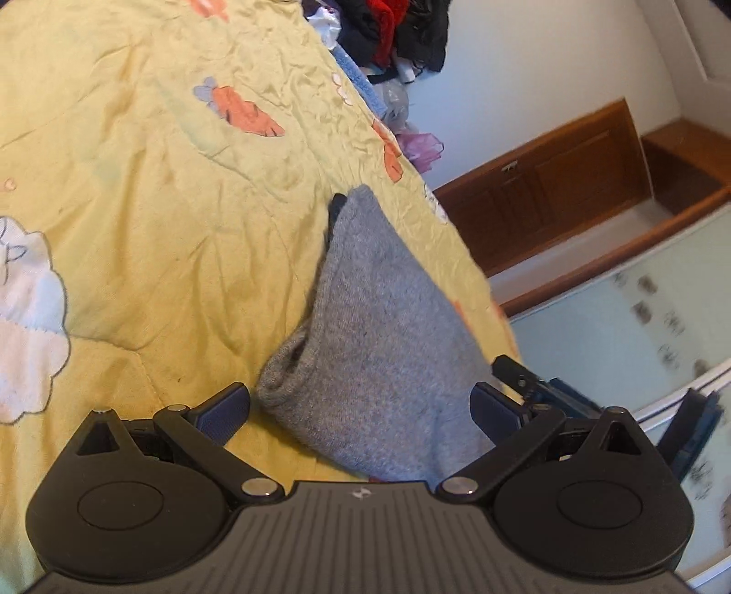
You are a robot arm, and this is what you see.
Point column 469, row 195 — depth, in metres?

2.345 metres or so.

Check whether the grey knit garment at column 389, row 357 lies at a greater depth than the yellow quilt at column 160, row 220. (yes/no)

yes

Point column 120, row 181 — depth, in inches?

It's 4.7 inches away.

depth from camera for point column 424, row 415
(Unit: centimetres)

Point column 424, row 415 sits about 24.9 centimetres away.

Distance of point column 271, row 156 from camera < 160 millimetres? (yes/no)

no

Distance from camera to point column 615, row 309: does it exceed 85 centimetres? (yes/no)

yes

